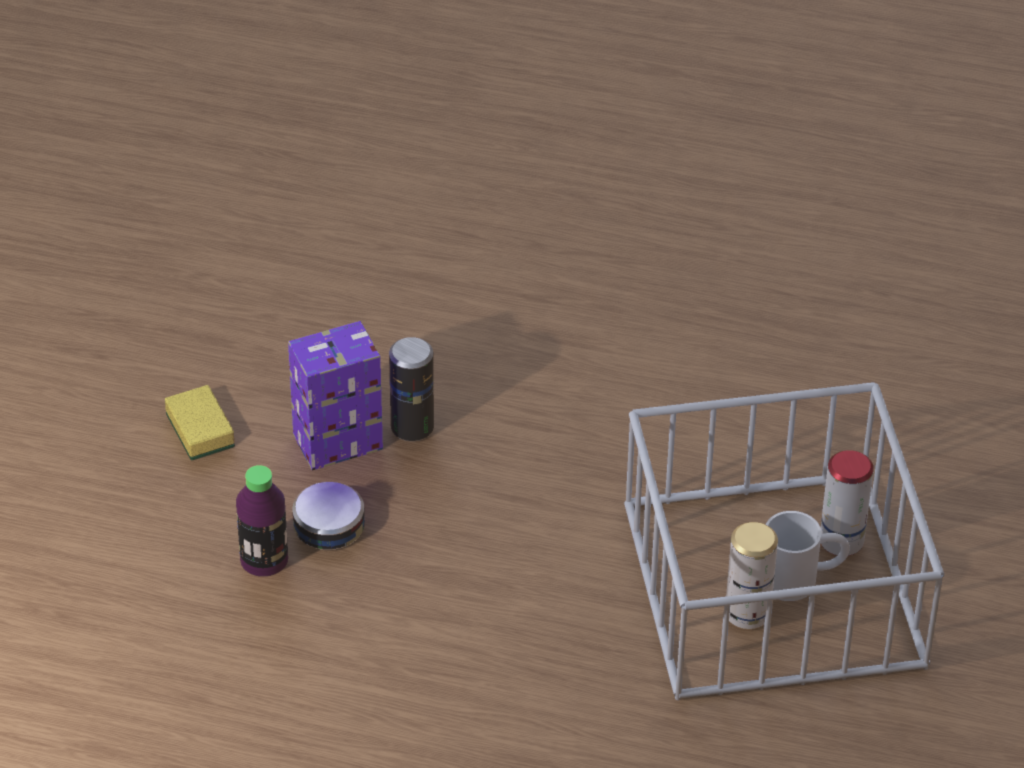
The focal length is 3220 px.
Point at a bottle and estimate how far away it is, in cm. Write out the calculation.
Pixel: (261, 524)
Endpoints: (237, 522), (285, 519)
Apparent span = sqrt((285 - 237)^2 + (522 - 519)^2) = 48 px
Real span ≈ 5.5 cm
Depth = focal length * real span / apparent span = 3220 * 5.5 / 48 = 369.0 cm
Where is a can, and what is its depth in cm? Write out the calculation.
Pixel: (411, 389)
Endpoints: (390, 389), (433, 389)
Apparent span = 433 - 390 = 43 px
Real span ≈ 5.2 cm
Depth = focal length * real span / apparent span = 3220 * 5.2 / 43 = 389.4 cm
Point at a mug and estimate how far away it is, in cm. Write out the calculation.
Pixel: (801, 550)
Endpoints: (805, 514), (813, 585)
Apparent span = sqrt((813 - 805)^2 + (585 - 514)^2) = 71 px
Real span ≈ 8.4 cm
Depth = focal length * real span / apparent span = 3220 * 8.4 / 71 = 381.0 cm
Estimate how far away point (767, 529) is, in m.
3.657
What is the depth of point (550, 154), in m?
4.312
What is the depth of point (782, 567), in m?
3.720
